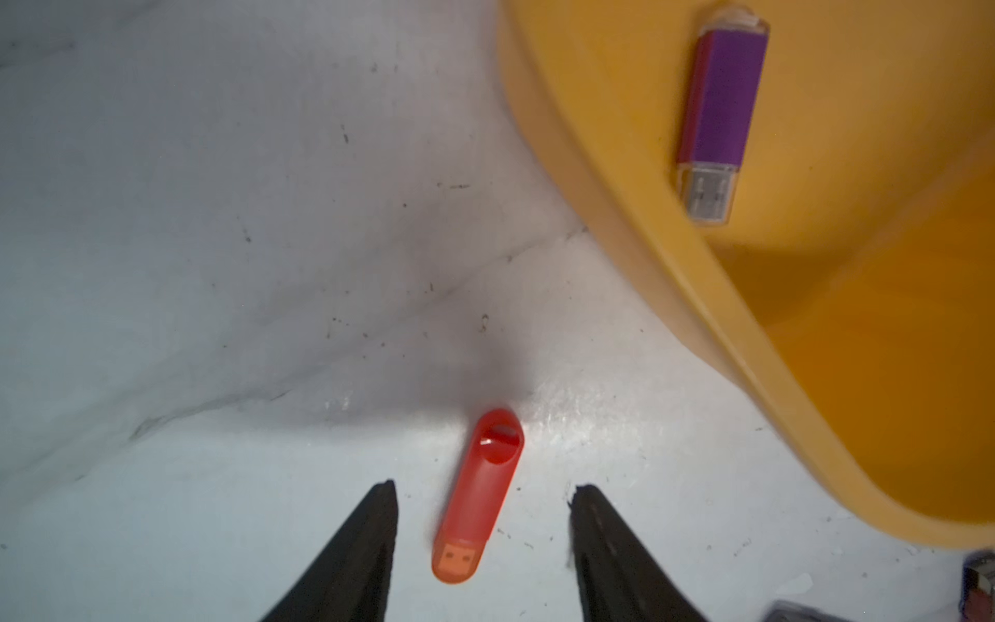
Say the move that gets the fingers lined up with the shallow yellow plastic storage box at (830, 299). [inches] Round it. Return JSON. Positive means right and up. Answer: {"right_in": 4, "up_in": 1}
How much approach distance remains between the fingertips and the purple flash drive at (734, 33) (inches)? Round it. Return JSON. Answer: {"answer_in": 2}
Find the gripper displacement, left-right and up-down in the camera view, that aligns it with the purple flash drive at (734, 33). [inches] Round it. Return JSON. Use signs: + is right and up. Answer: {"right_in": 2, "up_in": 4}
